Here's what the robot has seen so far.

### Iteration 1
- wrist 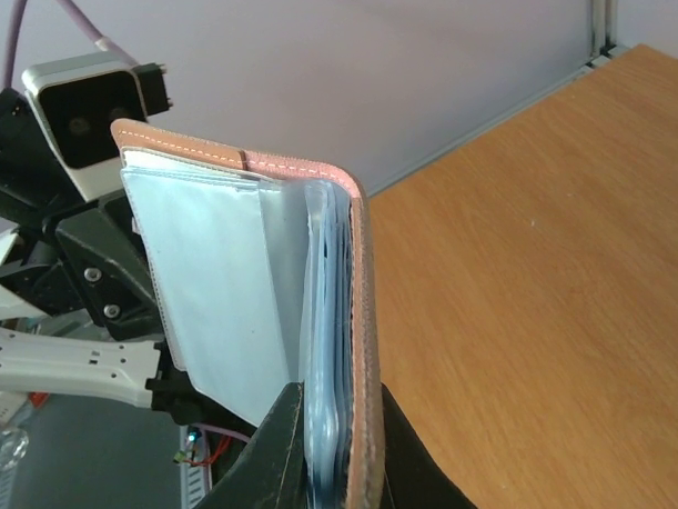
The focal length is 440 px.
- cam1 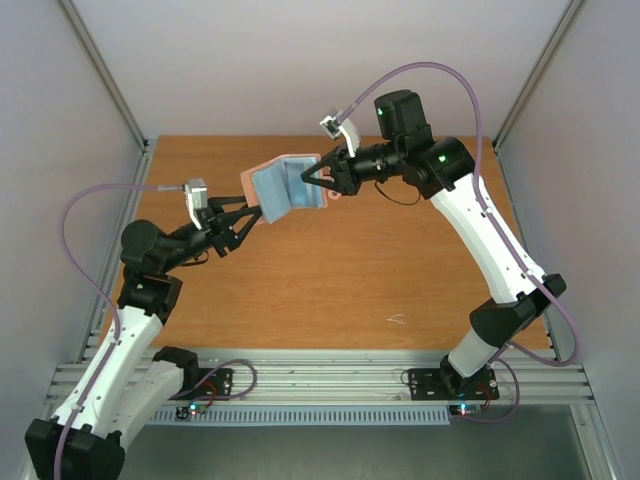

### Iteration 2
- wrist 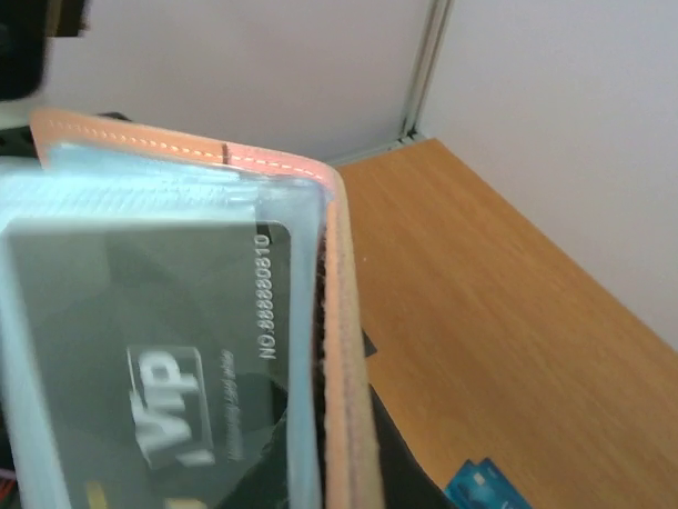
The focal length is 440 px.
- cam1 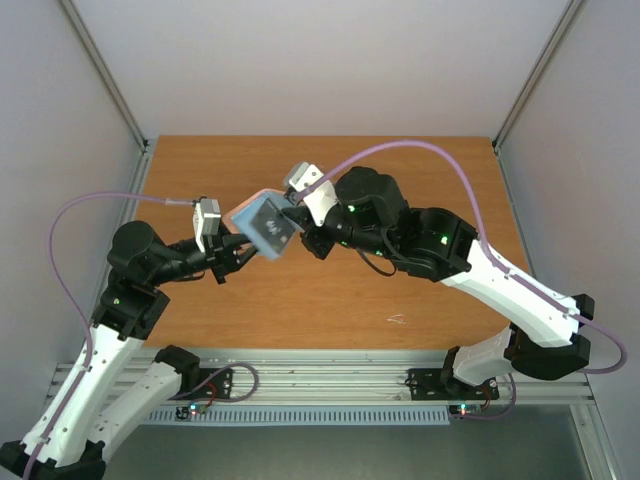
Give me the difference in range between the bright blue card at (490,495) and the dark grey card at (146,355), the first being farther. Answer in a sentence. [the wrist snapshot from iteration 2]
Depth-wise, the bright blue card at (490,495) exceeds the dark grey card at (146,355) by 380 mm.

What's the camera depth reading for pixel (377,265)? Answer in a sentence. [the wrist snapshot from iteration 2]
The scene depth at pixel (377,265) is 659 mm.

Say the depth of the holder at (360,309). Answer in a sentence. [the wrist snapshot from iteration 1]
Judging by eye, the holder at (360,309) is 78 mm from the camera.

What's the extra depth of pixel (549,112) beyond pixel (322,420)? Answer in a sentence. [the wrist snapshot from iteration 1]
The depth gap between pixel (322,420) and the farther pixel (549,112) is 599 mm.

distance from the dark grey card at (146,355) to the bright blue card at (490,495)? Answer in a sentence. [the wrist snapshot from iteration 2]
The straight-line distance between the dark grey card at (146,355) and the bright blue card at (490,495) is 493 mm.

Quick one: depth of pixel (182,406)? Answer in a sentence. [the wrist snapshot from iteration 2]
In camera coordinates, pixel (182,406) has a depth of 96 mm.

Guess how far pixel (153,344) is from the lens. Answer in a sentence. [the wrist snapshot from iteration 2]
Relative to the camera, pixel (153,344) sits at a depth of 93 mm.

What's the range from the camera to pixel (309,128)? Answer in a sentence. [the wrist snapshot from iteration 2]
Judging by eye, pixel (309,128) is 781 mm from the camera.

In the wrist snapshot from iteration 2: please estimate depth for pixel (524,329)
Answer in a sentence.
Looking through the camera, pixel (524,329) is about 616 mm away.

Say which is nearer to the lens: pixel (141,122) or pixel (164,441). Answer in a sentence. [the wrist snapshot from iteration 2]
For pixel (141,122) versus pixel (164,441), closer to the camera is pixel (164,441).

